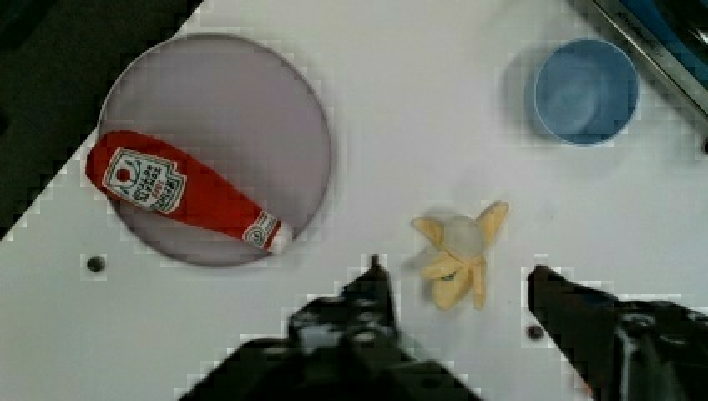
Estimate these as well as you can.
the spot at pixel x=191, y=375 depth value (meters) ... 0.571
